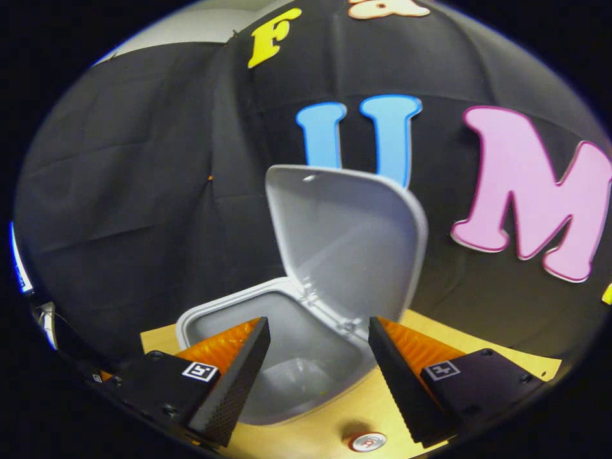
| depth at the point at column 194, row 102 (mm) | 597 |
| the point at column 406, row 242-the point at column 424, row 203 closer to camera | point at column 406, row 242 |
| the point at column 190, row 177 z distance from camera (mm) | 754 |
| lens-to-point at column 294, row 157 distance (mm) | 602 |
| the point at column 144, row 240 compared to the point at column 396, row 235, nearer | point at column 396, row 235 |
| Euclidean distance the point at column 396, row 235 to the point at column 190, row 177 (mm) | 869 |
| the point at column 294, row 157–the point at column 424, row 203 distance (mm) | 407 |
